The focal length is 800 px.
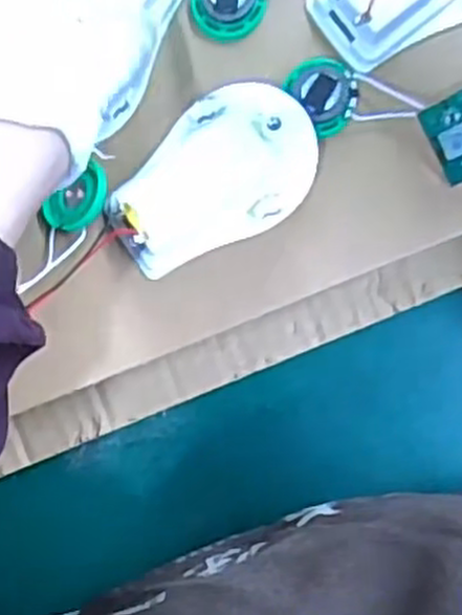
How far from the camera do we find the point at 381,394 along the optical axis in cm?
34.3

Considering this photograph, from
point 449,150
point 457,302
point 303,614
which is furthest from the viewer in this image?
point 457,302

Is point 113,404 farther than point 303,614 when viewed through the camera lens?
Yes

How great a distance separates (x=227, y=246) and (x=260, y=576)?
135mm

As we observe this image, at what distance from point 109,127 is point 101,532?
0.163m

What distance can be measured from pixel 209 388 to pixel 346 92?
123 millimetres

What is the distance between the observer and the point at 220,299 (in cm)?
31.3

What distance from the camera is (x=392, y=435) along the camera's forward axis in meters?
0.342

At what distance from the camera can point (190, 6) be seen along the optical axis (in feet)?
1.077

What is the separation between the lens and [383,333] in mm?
343

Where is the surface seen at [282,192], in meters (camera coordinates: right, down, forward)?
(0.018, -0.041, 0.310)

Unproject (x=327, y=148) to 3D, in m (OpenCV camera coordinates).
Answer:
(0.036, -0.059, 0.324)

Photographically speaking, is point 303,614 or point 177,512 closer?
point 303,614

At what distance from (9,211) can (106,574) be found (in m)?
0.166

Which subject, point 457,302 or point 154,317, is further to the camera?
point 457,302

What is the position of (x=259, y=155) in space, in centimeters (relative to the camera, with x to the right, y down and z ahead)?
(0.9, -5.4, 30.8)

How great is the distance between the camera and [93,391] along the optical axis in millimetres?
330

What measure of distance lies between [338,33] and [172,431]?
16.5 centimetres

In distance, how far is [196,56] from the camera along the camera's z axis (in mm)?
329

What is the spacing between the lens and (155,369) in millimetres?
333

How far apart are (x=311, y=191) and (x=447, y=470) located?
12.9 cm

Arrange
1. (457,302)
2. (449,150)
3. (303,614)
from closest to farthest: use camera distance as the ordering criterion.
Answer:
(303,614), (449,150), (457,302)

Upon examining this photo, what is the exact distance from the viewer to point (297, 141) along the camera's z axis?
1.023 ft
